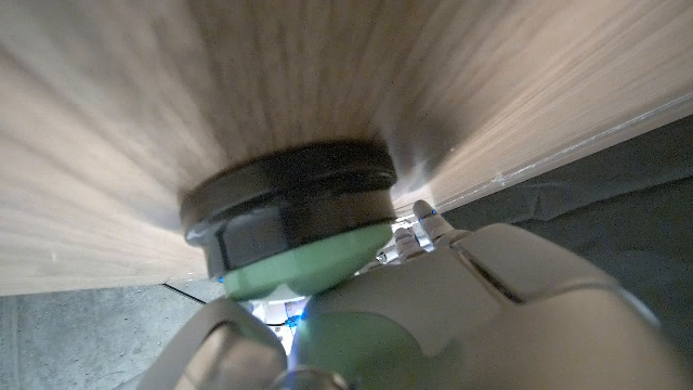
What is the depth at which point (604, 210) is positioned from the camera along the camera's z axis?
1.496 feet

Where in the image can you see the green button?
(309, 260)

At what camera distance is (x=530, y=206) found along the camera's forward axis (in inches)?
22.86

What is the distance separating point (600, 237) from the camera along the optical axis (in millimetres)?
471

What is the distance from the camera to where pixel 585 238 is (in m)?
0.50

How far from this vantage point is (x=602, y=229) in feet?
1.52

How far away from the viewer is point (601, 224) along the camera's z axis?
465mm

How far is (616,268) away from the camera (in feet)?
1.50
